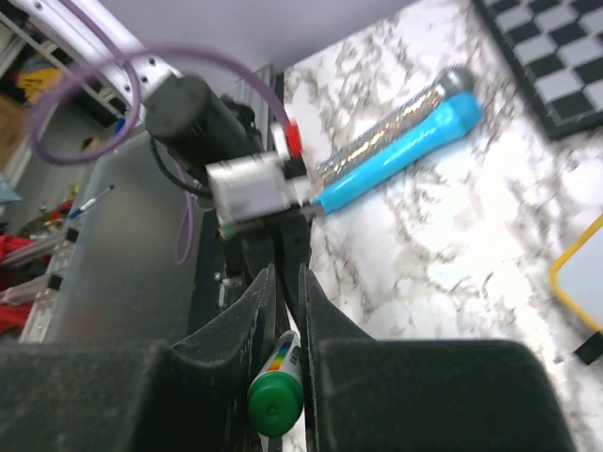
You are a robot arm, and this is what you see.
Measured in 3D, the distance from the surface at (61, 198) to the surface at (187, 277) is 203.1 centimeters.
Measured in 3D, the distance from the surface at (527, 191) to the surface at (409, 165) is 14.3 centimeters.
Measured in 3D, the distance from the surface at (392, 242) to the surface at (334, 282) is 8.5 centimeters.
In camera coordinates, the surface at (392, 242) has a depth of 44.1 centimeters.
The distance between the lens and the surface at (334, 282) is 45.5 centimeters.
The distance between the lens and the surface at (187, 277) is 58.7 centimeters.
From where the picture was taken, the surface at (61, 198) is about 216.8 centimeters away.
